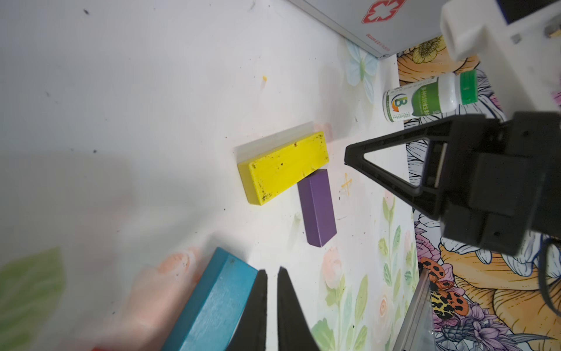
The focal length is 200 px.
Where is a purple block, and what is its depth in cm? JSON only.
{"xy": [314, 190], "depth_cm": 17.0}
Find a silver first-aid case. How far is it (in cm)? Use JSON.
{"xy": [386, 26], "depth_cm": 22.8}
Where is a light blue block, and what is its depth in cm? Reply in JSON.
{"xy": [207, 321], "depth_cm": 10.6}
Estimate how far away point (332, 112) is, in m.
0.223
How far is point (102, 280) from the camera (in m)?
0.089
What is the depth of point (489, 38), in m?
0.120
